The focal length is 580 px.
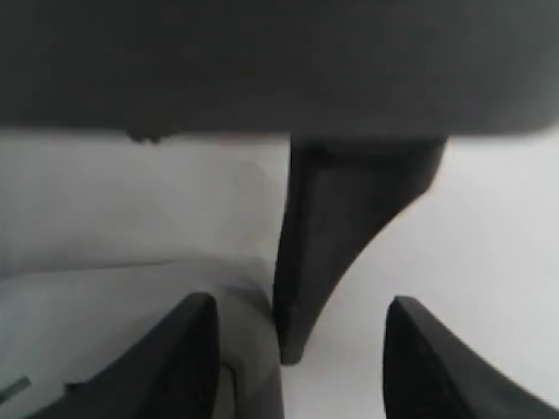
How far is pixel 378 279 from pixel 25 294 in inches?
3.32

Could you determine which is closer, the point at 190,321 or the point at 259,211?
the point at 190,321

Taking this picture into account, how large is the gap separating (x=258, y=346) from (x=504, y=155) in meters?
0.097

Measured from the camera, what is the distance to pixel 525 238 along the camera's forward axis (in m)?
0.161

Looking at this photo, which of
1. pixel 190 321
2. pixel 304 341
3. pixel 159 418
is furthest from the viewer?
pixel 304 341

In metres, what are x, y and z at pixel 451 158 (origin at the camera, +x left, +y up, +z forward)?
(-0.050, 0.015, 0.169)

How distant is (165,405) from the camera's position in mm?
81

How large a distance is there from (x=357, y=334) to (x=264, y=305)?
0.103ft

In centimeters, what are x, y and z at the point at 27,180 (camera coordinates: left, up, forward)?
(6.6, 0.8, 15.4)

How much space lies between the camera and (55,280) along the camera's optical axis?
0.120 meters

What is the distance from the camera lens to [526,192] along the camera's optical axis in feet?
0.546

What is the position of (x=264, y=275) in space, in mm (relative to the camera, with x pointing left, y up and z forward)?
(4, -17, 149)

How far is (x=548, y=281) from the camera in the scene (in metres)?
0.156

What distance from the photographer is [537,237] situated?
0.161m

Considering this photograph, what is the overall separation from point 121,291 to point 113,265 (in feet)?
0.095

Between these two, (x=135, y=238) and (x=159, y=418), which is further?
(x=135, y=238)

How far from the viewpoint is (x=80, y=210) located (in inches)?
6.00

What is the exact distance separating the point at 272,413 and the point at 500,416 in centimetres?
5.6

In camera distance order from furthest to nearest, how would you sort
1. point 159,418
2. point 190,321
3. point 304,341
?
1. point 304,341
2. point 190,321
3. point 159,418

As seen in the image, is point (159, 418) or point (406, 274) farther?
point (406, 274)

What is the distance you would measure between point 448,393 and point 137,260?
3.60 inches

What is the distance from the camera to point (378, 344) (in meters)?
0.147

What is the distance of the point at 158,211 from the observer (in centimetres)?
15.4
